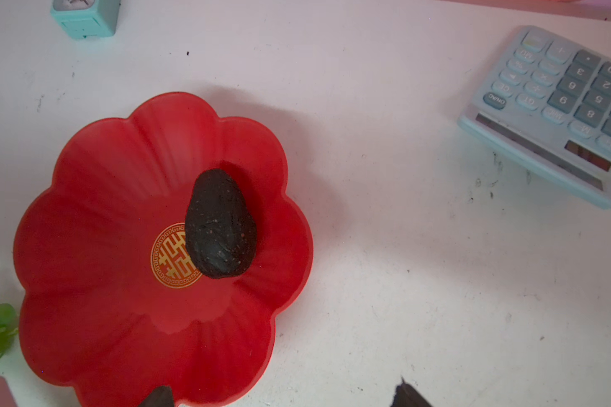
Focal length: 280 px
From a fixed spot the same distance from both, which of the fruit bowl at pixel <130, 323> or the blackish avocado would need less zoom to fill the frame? The fruit bowl
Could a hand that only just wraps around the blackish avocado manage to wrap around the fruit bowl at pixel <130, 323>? No
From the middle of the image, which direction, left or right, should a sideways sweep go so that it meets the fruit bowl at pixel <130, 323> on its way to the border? Left
